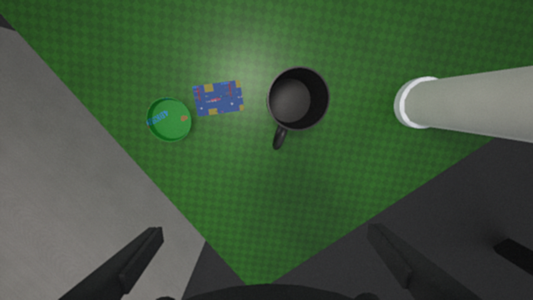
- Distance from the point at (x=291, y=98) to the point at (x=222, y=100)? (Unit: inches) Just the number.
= 4.9
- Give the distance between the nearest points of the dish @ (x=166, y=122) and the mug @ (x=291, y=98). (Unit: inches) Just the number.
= 5.3
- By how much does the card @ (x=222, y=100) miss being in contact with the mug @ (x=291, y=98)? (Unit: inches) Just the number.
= 1.6
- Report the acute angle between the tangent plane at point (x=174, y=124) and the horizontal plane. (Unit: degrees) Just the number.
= 0
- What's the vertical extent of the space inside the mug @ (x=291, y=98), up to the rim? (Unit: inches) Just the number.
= 4.2
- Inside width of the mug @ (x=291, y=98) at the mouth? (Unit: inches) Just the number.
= 3.2
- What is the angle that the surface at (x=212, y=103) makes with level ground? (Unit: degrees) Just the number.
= 0
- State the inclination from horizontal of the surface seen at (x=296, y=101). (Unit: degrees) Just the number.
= 0
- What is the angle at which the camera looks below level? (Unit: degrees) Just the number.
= 78
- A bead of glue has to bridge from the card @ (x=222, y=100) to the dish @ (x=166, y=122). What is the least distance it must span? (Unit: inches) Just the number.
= 0.5
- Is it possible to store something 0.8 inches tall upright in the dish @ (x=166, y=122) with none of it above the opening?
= nope
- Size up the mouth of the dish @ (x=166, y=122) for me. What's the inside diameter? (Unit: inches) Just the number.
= 3.0
